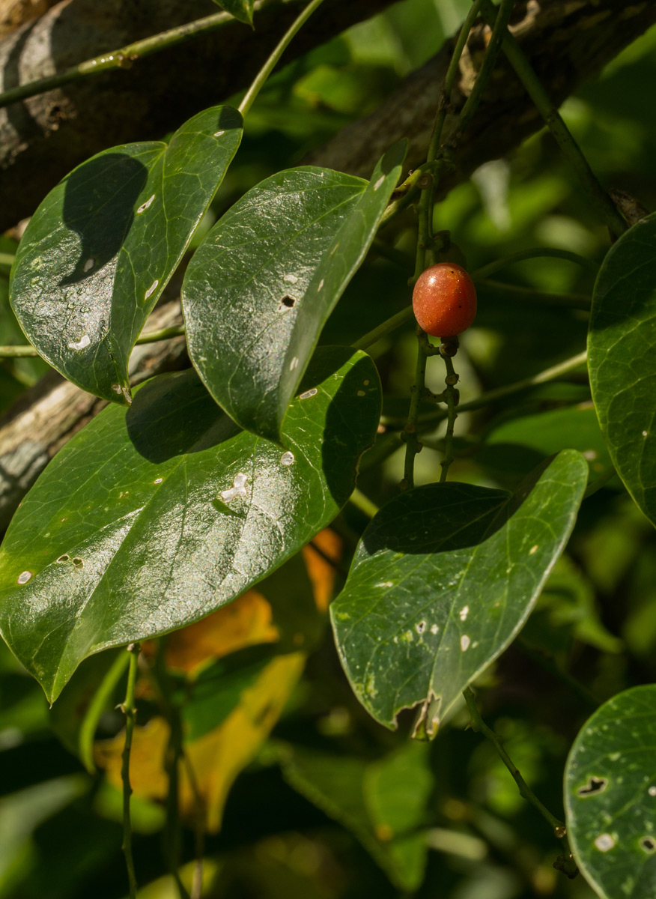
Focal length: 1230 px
The distance from the camera to the leaf with holes at [277, 284] is 204 mm.
The distance from the camera to the ripe red fruit is 211 mm.
The distance from the camera to the green vine stem at [521, 784] is 225 mm.
The distance from the camera to the heart-shaped leaf at [115, 246] is 229 mm.
The distance from the camera to the point at [223, 381] is 197 mm.
The distance from the camera to the point at [195, 512] is 219 mm.
In camera coordinates, the point at [651, 342] has a depth of 211 mm.
In the real scene, the green vine stem at [521, 784] and the ripe red fruit at [444, 300] are separated by 89 mm, point to point.
